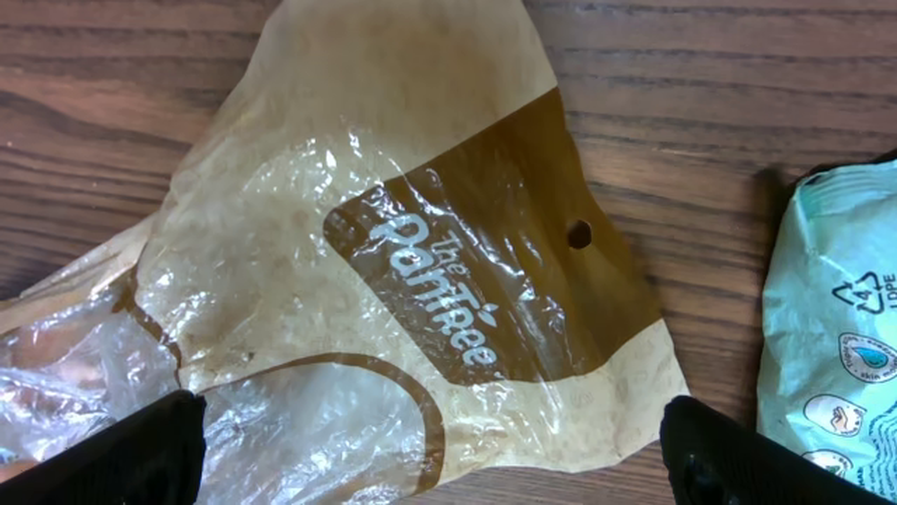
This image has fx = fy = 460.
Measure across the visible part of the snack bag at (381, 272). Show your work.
Physical size ≈ 14.0 cm
Endpoints: (215, 120), (595, 468)
Apparent size = √((595 - 215)² + (468 - 120)²) = 515 px
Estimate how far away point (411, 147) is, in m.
0.093
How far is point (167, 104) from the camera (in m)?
0.117
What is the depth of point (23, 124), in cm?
12.2
